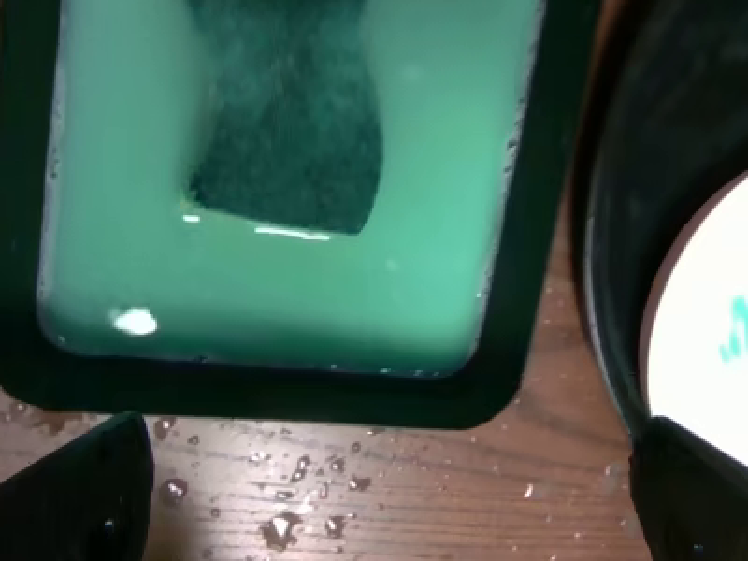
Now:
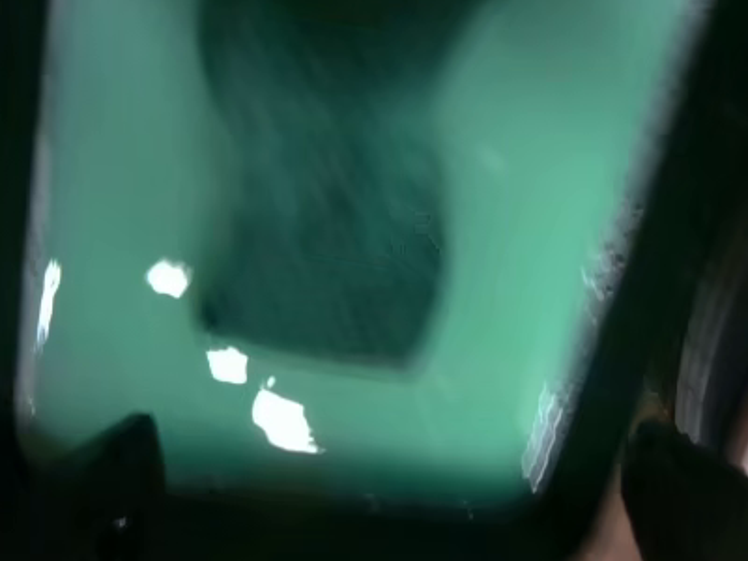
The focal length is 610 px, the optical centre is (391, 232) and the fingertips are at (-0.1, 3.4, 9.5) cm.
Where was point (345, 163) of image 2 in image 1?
[297, 64]
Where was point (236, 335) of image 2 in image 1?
[217, 206]
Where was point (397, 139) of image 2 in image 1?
[336, 49]
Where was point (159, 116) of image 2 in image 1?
[152, 36]
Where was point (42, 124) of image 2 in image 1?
[61, 52]
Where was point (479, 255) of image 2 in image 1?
[407, 145]
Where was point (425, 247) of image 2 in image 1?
[365, 136]
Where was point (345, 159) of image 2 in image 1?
[297, 61]
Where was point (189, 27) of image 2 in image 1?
out of view
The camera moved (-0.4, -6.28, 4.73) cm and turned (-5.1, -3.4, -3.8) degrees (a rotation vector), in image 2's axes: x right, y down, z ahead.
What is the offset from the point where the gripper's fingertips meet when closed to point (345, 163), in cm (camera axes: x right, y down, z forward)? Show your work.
In image 1: (297, 64)
Lens distortion: small
With the camera's turn undone = (297, 64) rotated by (5.1, 3.4, 3.8) degrees = (345, 1)
Disparity in y = 1 - 163 = -162 px
Pixels from centre = 1 - 232 = -231 px
Depth = (focal length * move down - pixels from centre * move ahead) / disparity = (610 * (-6.28) - (-231) * 4.73) / (-162) = (-3830.8 - (-1092.63)) / (-162) = -2738.17 / (-162) = 16.9 cm
Right of the camera = (x - centre x) * depth / focal length = (345 - 391) * 16.9 / 610 = -1.3 cm
Down from the camera = (y - centre y) * depth / focal length = (163 - 232) * 16.9 / 610 = -1.9 cm
Offset = (right, down, depth) - fingertips = (-1.3, -1.9, 16.9) - (-0.1, 3.4, 9.5) = (-1.2, -5.3, 7.4) cm
Is that point where the fingertips would close? no
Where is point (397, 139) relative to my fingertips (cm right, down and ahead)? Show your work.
In image 1: (336, 49)
Lens distortion: small
With the camera's turn undone = (336, 49) rotated by (5.1, 3.4, 3.8) degrees = (386, -13)
Disparity in y = -13 - 139 = -152 px
Pixels from centre = -13 - 232 = -245 px
Depth = (focal length * move down - pixels from centre * move ahead) / disparity = (610 * (-6.28) - (-245) * 4.73) / (-152) = (-3830.8 - (-1158.85)) / (-152) = -2671.95 / (-152) = 17.6 cm
Right of the camera = (x - centre x) * depth / focal length = (397 - 391) * 17.6 / 610 = 0.2 cm
Down from the camera = (y - centre y) * depth / focal length = (139 - 232) * 17.6 / 610 = -2.7 cm
Offset = (right, down, depth) - fingertips = (0.2, -2.7, 17.6) - (-0.1, 3.4, 9.5) = (0.3, -6.1, 8.1) cm
Is that point where the fingertips would close? no
